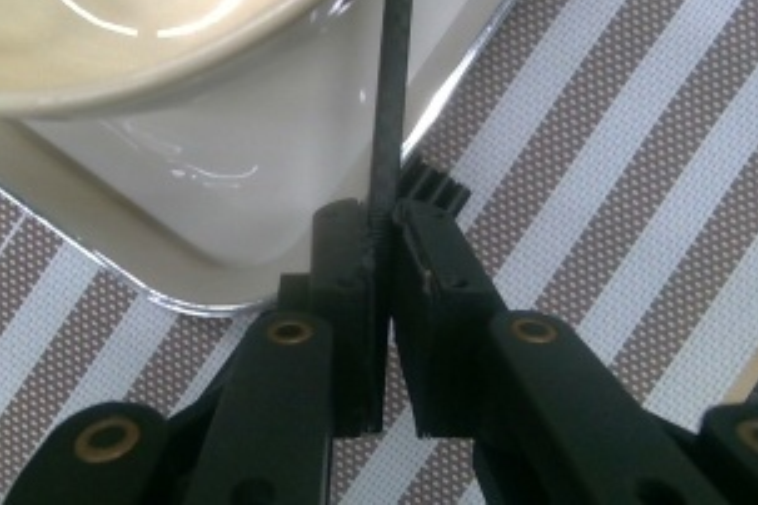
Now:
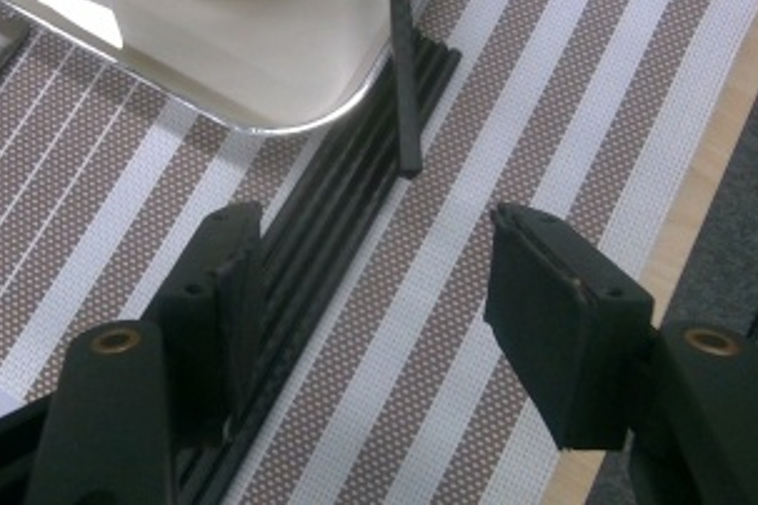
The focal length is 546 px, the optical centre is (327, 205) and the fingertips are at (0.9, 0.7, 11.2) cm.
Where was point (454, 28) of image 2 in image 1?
[461, 156]
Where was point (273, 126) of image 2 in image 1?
[192, 300]
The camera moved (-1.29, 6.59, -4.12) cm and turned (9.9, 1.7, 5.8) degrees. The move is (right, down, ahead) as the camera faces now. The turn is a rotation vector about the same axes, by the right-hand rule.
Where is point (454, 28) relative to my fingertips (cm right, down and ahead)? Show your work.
Same point in image 1: (461, 156)
Lens distortion: small
Without the rotation = (461, 156) rotated by (-9.9, -1.7, -5.8) degrees = (443, 238)
Shift in y = 238 - 28 = 210 px
Pixels from centre = 238 - 205 = 33 px
Depth = (focal length * move down - pixels from centre * move ahead) / shift = (546 * 6.59 - 33 * (-4.12)) / 210 = (3598.14 - (-135.96)) / 210 = 3734.1 / 210 = 17.8 cm
Right of the camera = (x - centre x) * depth / focal length = (454 - 327) * 17.8 / 546 = 4.1 cm
Down from the camera = (y - centre y) * depth / focal length = (28 - 205) * 17.8 / 546 = -5.8 cm
From the fingertips = (right, down, depth) - fingertips = (4.1, -5.8, 17.8) - (0.9, 0.7, 11.2) = (3.2, -6.5, 6.6) cm
Between the fingers? no
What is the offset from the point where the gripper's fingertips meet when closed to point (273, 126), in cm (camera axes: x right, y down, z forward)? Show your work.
Same point in image 1: (192, 300)
Lens distortion: small
Without the rotation = (192, 300) rotated by (-9.9, -1.7, -5.8) degrees = (183, 417)
Shift in y = 417 - 126 = 291 px
Pixels from centre = 417 - 205 = 212 px
Depth = (focal length * move down - pixels from centre * move ahead) / shift = (546 * 6.59 - 212 * (-4.12)) / 291 = (3598.14 - (-873.44)) / 291 = 4471.58 / 291 = 15.4 cm
Right of the camera = (x - centre x) * depth / focal length = (273 - 327) * 15.4 / 546 = -1.5 cm
Down from the camera = (y - centre y) * depth / focal length = (126 - 205) * 15.4 / 546 = -2.2 cm
From the fingertips = (right, down, depth) - fingertips = (-1.5, -2.2, 15.4) - (0.9, 0.7, 11.2) = (-2.4, -2.9, 4.2) cm
Between the fingers? no
